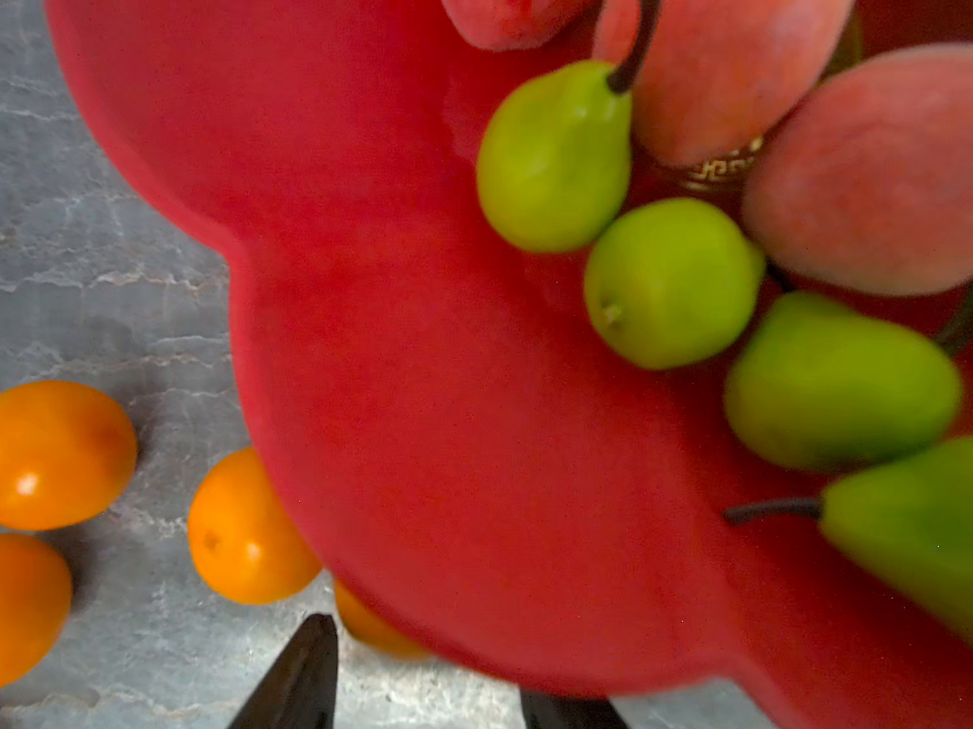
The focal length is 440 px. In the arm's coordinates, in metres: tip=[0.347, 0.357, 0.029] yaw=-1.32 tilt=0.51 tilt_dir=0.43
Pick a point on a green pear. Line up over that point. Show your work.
Green pear: at (845, 391)
Spot straight below the gripper: (434, 599)
Offset right in the image ≈ 0.069 m
Offset up in the image ≈ 0.049 m
Image right, in the arm's axes = (cos(yaw), sin(yaw)) = (cos(-1.32), sin(-1.32)) = (0.248, -0.969)
Image up, in the arm's axes = (-sin(yaw), cos(yaw)) = (0.969, 0.248)
Move = offset right × image right + offset up × image up = 0.069 × (0.248, -0.969) + 0.049 × (0.969, 0.248) = (0.065, -0.055) m
New position = tip + move = (0.347, 0.357) + (0.065, -0.055) = (0.412, 0.302) m
Length of the move = √(0.065² + (-0.055)²) = 0.085 m
Already lined up (within 0.02 m)? 0.085 ≥ 0.02, so no
